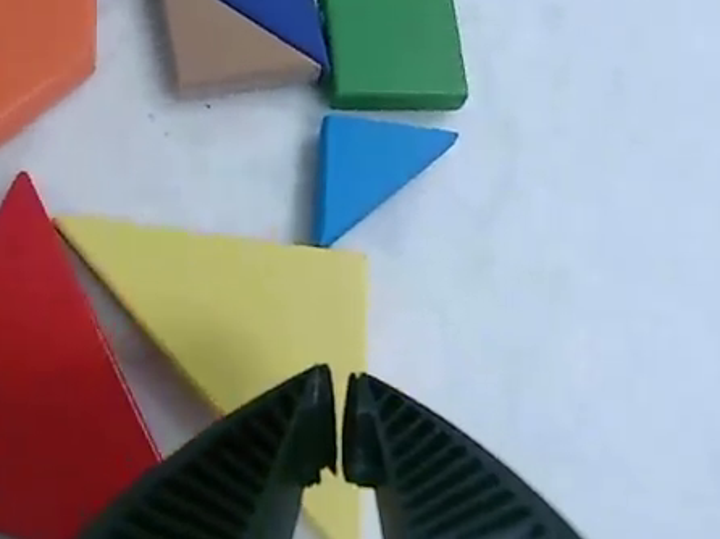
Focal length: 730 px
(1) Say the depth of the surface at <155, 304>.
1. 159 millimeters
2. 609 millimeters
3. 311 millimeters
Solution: 1
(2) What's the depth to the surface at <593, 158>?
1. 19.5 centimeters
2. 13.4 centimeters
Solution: 1
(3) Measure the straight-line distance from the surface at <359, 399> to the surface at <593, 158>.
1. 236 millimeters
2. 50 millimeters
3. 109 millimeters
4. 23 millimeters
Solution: 3
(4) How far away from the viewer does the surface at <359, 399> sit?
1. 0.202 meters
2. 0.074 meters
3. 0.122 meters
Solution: 3
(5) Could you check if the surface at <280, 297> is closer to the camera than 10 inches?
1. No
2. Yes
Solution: 2
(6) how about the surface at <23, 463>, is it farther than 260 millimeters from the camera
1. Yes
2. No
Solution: 2
